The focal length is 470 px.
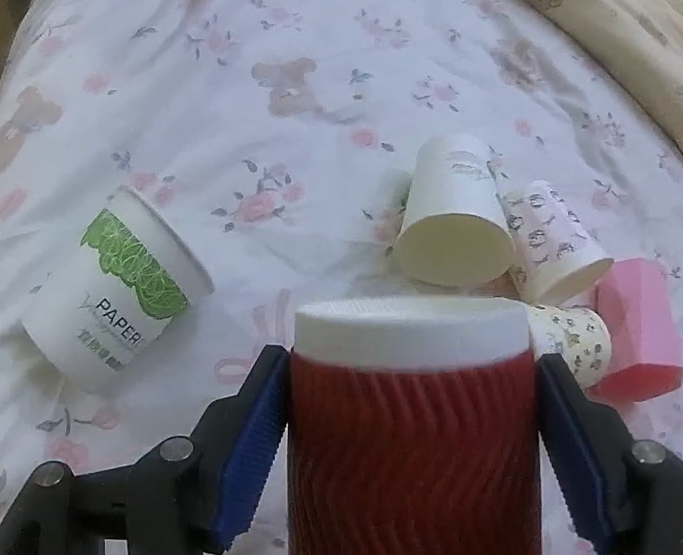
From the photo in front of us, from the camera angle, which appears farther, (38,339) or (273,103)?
(273,103)

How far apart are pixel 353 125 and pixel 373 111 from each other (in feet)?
0.080

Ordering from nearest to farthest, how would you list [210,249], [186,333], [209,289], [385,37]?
[209,289], [186,333], [210,249], [385,37]

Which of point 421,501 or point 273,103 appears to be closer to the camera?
point 421,501

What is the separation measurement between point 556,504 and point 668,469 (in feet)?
0.718

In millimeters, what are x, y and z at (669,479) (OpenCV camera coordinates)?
(55, 37, 61)

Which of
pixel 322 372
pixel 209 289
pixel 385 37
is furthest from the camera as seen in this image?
pixel 385 37

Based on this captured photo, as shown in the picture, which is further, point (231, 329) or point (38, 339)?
point (231, 329)

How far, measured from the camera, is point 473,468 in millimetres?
86

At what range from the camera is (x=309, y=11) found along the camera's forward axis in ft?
1.190

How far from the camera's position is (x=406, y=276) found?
0.956ft

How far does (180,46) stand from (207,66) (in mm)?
29

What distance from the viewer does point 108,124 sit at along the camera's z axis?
0.259m

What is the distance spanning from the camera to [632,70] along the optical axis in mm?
409

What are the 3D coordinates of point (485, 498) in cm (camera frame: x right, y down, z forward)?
(2.8, 4.6, 8.5)

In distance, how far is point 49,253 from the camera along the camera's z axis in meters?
0.218

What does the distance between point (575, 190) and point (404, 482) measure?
14.10 inches

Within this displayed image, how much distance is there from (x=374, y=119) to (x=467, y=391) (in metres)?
0.284

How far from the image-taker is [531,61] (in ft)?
1.374

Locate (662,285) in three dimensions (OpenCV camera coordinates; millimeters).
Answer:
(238, 10, 288)

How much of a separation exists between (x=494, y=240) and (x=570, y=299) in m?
0.114

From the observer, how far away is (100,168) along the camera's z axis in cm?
25.0

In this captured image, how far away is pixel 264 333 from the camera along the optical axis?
0.253m
